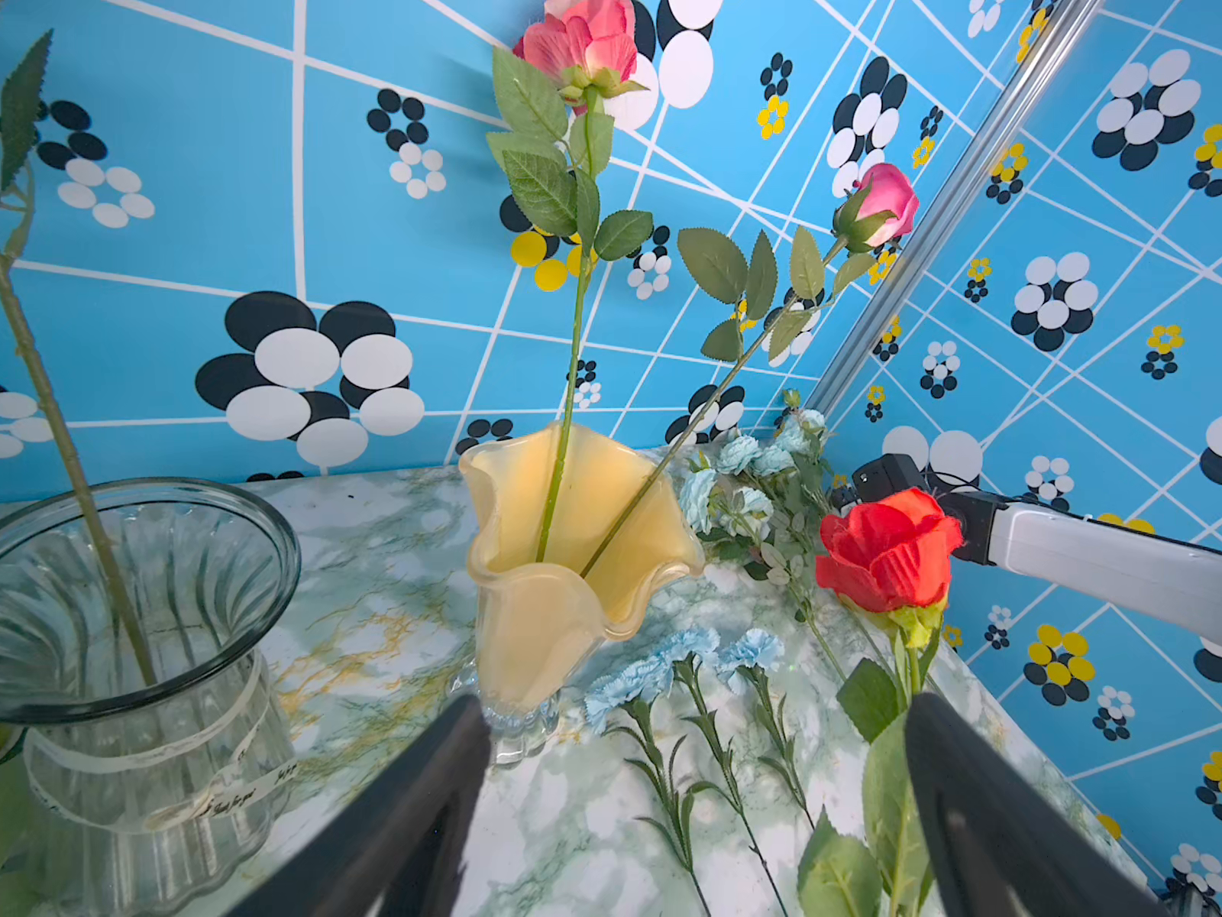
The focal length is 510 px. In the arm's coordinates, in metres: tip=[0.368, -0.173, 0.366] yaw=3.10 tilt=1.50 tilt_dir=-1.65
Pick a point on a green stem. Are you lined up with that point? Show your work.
Green stem: pixel (583, 278)
Where the gripper would land, going straight down: below the picture
Gap right in the picture ~ -0.062 m
Gap up in the picture ~ 0.300 m
Picture right, in the arm's axes = (cos(yaw), sin(yaw)) = (cos(3.10), sin(3.10)) = (-0.999, 0.042)
Picture up, in the arm's axes = (-sin(yaw), cos(yaw)) = (-0.042, -0.999)
Move = gap right * picture right + gap up * picture up = -0.062 * (-0.999, 0.042) + 0.300 * (-0.042, -0.999) = (0.049, -0.302) m
Target = tip + move = (0.368, -0.173) + (0.049, -0.302) = (0.417, -0.475) m
Length of the move = sqrt(0.049**2 + (-0.302)**2) = 0.306 m
Lined up (within 0.02 m)? 0.306 >= 0.02, so no
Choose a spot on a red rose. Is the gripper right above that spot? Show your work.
Red rose: pixel (889, 545)
Where the gripper would land, going straight down: below the picture
Gap right in the picture ~ 0.122 m
Gap up in the picture ~ 0.128 m
Picture right, in the arm's axes = (cos(yaw), sin(yaw)) = (cos(3.10), sin(3.10)) = (-0.999, 0.042)
Picture up, in the arm's axes = (-sin(yaw), cos(yaw)) = (-0.042, -0.999)
Move = gap right * picture right + gap up * picture up = 0.122 * (-0.999, 0.042) + 0.128 * (-0.042, -0.999) = (-0.127, -0.123) m
Target = tip + move = (0.368, -0.173) + (-0.127, -0.123) = (0.241, -0.296) m
Length of the move = sqrt((-0.127)**2 + (-0.123)**2) = 0.177 m
Lined up (within 0.02 m)? 0.177 >= 0.02, so no
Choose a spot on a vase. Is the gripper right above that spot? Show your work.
Vase: pixel (156, 766)
Where the gripper would land, going straight down: below the picture
Gap right in the picture ~ -0.147 m
Gap up in the picture ~ 0.058 m
Picture right, in the arm's axes = (cos(yaw), sin(yaw)) = (cos(3.10), sin(3.10)) = (-0.999, 0.042)
Picture up, in the arm's axes = (-sin(yaw), cos(yaw)) = (-0.042, -0.999)
Move = gap right * picture right + gap up * picture up = -0.147 * (-0.999, 0.042) + 0.058 * (-0.042, -0.999) = (0.144, -0.064) m
Target = tip + move = (0.368, -0.173) + (0.144, -0.064) = (0.512, -0.237) m
Length of the move = sqrt(0.144**2 + (-0.064)**2) = 0.158 m
Lined up (within 0.02 m)? 0.158 >= 0.02, so no
